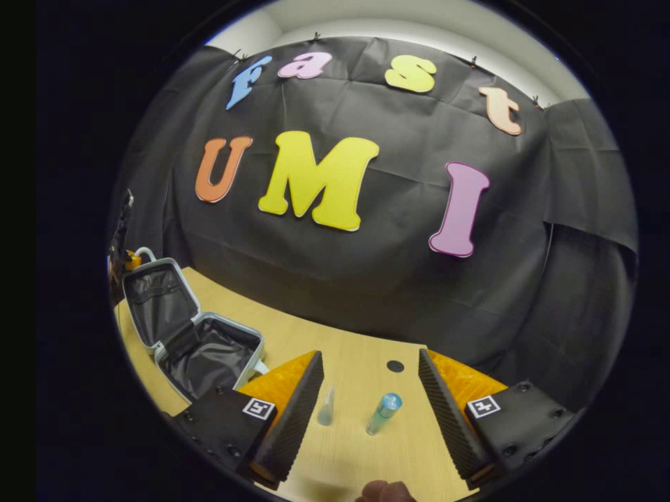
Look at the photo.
depth to point 267,296 (inches): 33.4
deeper object, point 419,410 vs point 511,301: point 511,301
closest between point 401,428 and point 449,139: point 401,428
distance camera to point 365,178 (inches): 27.3
